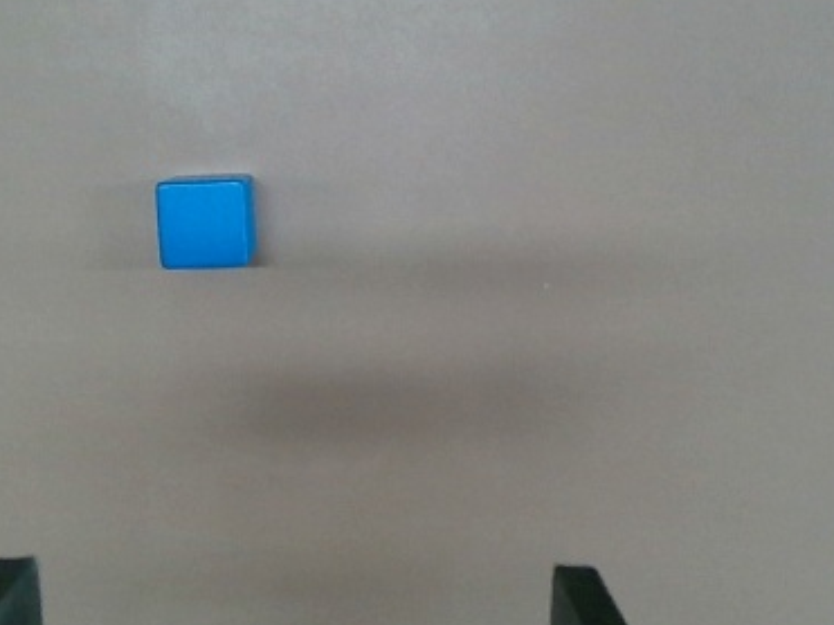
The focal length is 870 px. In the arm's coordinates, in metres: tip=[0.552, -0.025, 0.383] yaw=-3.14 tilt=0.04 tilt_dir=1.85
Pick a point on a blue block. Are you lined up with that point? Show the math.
Blue block: at (203, 212)
Spot straight below the gripper: (331, 269)
Gap right in the image ≈ -0.071 m
Gap up in the image ≈ 0.041 m
Image right, in the arm's axes = (cos(yaw), sin(yaw)) = (cos(-3.14), sin(-3.14)) = (-1.000, -0.002)
Image up, in the arm's axes = (-sin(yaw), cos(yaw)) = (0.002, -1.000)
Move = gap right · image right + gap up · image up = -0.071 · (-1.000, -0.002) + 0.041 · (0.002, -1.000) = (0.071, -0.041) m
Goal = tip + move = (0.552, -0.025) + (0.071, -0.041) = (0.623, -0.066) m
Distance to move = √(0.071² + (-0.041)²) = 0.082 m
Lined up (within 0.02 m)? 0.082 ≥ 0.02, so no
